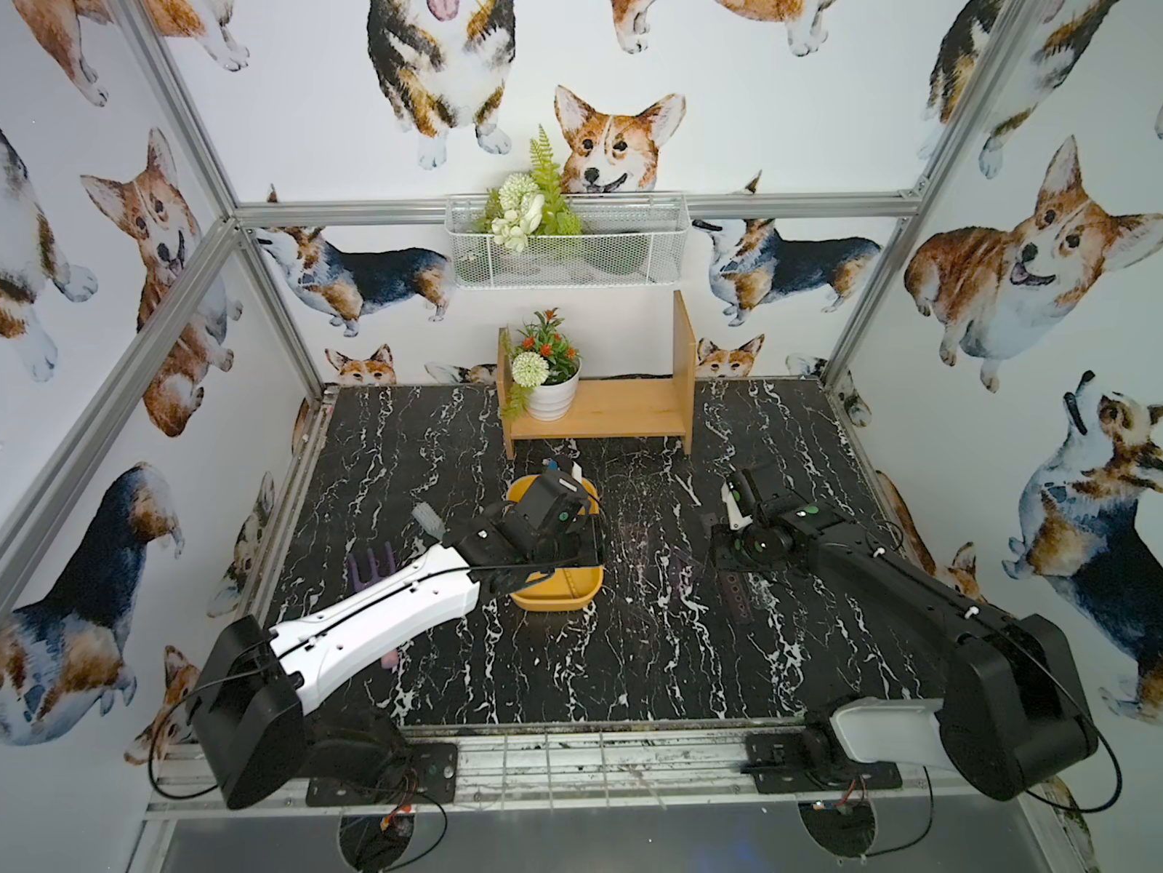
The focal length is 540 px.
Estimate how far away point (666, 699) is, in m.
0.818
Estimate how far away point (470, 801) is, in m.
0.736
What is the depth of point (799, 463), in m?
1.096
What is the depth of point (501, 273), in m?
0.902
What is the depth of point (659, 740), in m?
0.786
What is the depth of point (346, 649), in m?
0.446
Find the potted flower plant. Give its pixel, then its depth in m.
(544, 367), 0.949 m
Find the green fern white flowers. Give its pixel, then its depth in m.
(521, 207), 0.807 m
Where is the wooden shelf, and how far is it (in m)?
(602, 409), 1.091 m
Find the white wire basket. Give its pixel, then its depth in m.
(499, 240), 0.844 m
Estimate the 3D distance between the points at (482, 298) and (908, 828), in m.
1.077
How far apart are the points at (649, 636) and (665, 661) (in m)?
0.043
